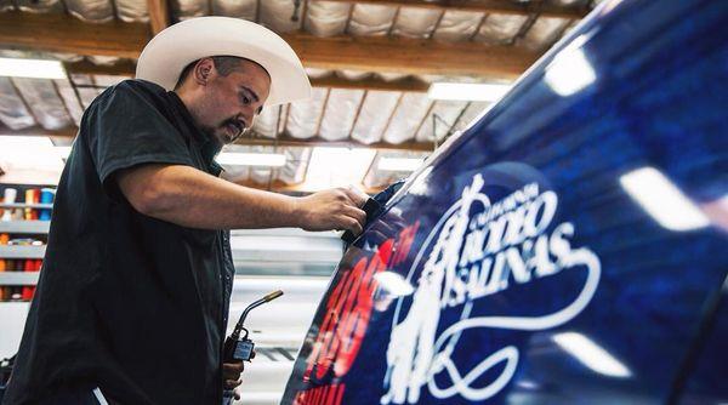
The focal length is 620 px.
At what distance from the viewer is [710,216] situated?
383mm

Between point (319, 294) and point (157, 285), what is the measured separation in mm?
3710

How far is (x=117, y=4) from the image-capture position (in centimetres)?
578

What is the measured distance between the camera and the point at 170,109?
4.58ft

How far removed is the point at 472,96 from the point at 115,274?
6.16 meters

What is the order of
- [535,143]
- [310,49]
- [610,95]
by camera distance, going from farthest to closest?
[310,49] → [535,143] → [610,95]

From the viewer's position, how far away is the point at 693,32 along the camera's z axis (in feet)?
1.44

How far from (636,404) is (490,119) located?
1.40ft

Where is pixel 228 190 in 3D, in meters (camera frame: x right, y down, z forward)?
(-0.26, -0.02, 1.19)

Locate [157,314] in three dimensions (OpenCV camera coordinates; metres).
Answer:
(-0.42, 0.23, 1.26)

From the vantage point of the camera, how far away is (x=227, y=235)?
1666 mm

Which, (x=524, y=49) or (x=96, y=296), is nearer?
(x=96, y=296)

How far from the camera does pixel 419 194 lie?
947mm

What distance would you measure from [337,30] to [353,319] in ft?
18.7

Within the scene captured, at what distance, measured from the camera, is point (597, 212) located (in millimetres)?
482

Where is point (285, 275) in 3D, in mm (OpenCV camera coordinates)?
(-636, 596, 5074)

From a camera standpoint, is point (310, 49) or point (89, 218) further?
point (310, 49)

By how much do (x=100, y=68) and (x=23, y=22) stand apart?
1126 millimetres

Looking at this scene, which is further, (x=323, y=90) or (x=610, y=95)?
(x=323, y=90)

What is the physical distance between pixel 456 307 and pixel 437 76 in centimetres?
689

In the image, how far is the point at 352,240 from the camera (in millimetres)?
1315

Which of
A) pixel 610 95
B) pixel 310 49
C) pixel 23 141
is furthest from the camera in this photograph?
pixel 23 141

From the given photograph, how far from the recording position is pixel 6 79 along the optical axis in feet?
23.2
